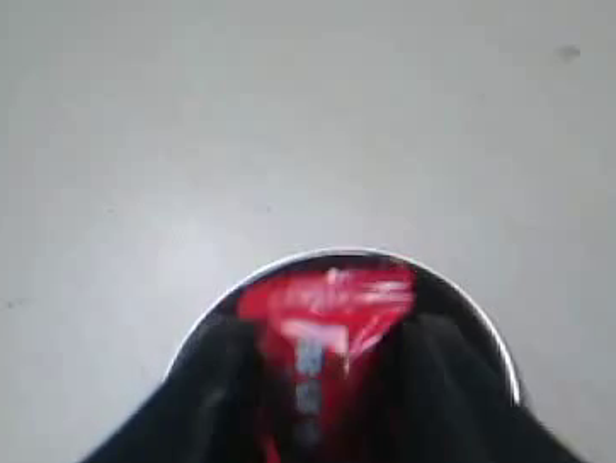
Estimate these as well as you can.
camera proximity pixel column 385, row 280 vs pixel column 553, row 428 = Pixel column 385, row 280
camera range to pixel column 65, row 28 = 371 millimeters
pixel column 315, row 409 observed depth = 108 millimeters
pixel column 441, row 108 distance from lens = 289 millimeters
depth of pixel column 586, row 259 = 242 millimeters
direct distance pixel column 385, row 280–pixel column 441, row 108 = 185 millimeters
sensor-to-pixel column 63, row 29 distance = 370 millimeters
